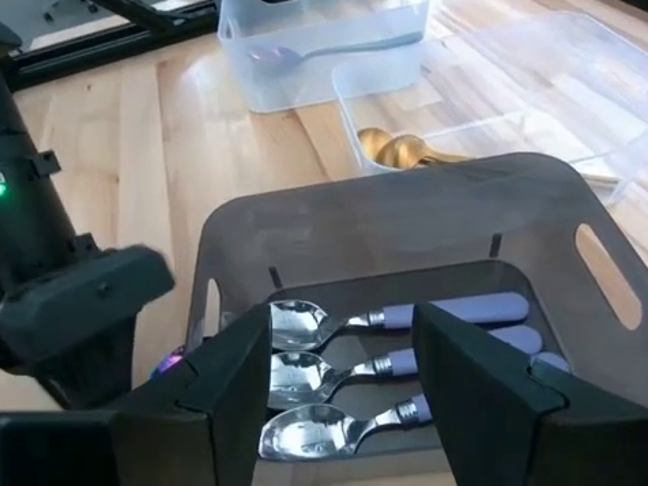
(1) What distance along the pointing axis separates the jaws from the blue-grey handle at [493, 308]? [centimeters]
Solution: ~13.4 cm
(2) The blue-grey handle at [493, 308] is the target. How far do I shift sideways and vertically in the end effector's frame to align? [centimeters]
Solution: right 9.9 cm, down 7.2 cm
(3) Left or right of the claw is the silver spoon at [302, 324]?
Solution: left
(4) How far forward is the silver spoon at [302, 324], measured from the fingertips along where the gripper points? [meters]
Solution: ~0.139 m
